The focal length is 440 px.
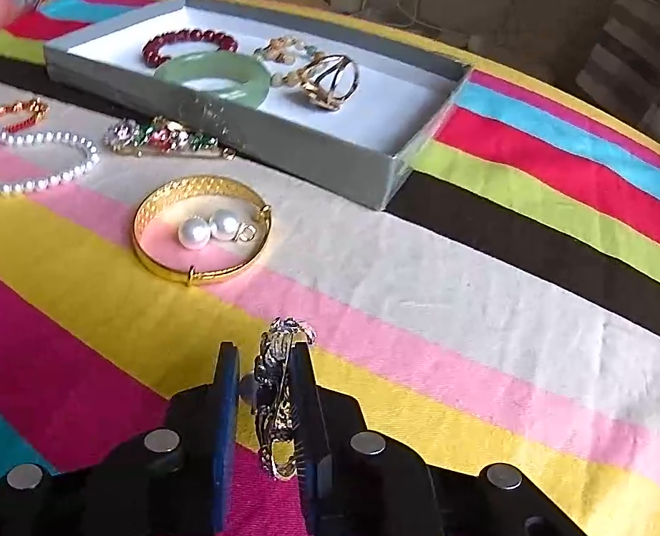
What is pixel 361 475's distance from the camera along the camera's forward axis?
74 mm

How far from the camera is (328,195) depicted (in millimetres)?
218

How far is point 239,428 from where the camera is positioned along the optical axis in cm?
13.4

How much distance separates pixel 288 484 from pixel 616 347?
0.160 meters

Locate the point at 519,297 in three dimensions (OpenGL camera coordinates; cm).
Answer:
(8.7, -1.4, -18.9)

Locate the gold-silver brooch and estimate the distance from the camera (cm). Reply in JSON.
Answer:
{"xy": [280, 399], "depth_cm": 11.5}

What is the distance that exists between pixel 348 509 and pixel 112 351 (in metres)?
0.112

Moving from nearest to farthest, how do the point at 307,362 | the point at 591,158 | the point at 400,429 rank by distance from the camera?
the point at 307,362, the point at 400,429, the point at 591,158

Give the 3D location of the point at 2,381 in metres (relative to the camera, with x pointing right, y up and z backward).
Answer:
(-0.117, -0.044, -0.125)

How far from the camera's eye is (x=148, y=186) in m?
0.207

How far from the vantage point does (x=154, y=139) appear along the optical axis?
0.724 feet

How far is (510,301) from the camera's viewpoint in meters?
0.187

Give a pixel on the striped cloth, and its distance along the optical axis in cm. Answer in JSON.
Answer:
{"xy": [507, 278], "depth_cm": 19.6}

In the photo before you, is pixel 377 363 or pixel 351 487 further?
pixel 377 363

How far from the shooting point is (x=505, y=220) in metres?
0.225

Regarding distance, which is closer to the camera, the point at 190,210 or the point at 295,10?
the point at 190,210

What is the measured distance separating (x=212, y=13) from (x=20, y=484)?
1.403 ft

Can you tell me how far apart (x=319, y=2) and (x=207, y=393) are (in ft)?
3.747

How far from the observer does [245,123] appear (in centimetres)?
21.5
